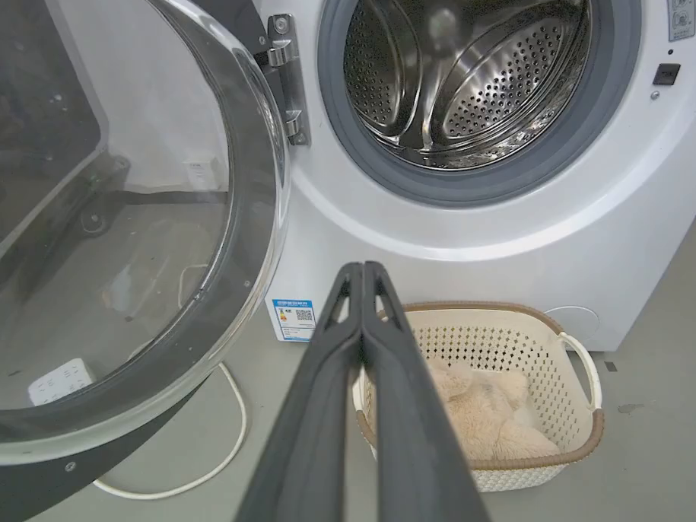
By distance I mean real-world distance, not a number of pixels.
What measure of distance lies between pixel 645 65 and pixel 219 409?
747mm

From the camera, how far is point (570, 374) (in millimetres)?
479

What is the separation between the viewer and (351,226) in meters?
0.521

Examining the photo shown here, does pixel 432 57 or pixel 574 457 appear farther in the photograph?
pixel 432 57

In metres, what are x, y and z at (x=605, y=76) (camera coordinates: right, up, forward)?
(0.272, 0.195, 0.364)

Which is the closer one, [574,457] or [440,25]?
[574,457]

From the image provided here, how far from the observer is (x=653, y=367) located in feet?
2.003

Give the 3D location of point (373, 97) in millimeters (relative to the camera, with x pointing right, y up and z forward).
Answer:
(52, 333, 745)

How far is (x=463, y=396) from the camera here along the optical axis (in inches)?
19.15

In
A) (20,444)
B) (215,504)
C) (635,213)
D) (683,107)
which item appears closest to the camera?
(20,444)

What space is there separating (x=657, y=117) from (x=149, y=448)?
82.6 cm

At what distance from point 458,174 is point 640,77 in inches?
8.67

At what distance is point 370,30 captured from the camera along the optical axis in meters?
0.656

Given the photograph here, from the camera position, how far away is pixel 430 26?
26.53 inches

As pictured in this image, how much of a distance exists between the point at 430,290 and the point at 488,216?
0.469ft

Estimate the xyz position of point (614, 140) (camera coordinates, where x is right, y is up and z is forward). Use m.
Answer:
(0.308, 0.140, 0.403)

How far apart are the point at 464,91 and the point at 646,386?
630 mm

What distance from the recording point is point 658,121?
381mm

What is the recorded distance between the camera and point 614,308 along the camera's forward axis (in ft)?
1.776

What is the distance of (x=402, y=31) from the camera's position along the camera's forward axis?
0.678 m

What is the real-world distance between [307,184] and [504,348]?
1.320ft

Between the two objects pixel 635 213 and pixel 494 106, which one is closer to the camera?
pixel 635 213

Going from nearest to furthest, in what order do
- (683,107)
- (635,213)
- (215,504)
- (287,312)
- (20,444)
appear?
(20,444) < (683,107) < (635,213) < (215,504) < (287,312)
